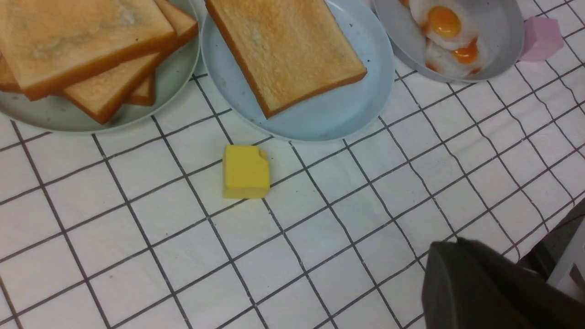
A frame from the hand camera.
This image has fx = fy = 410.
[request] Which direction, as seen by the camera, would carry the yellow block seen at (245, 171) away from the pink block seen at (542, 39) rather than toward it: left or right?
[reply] left
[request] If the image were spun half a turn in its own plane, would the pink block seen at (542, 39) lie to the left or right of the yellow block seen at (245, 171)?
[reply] left
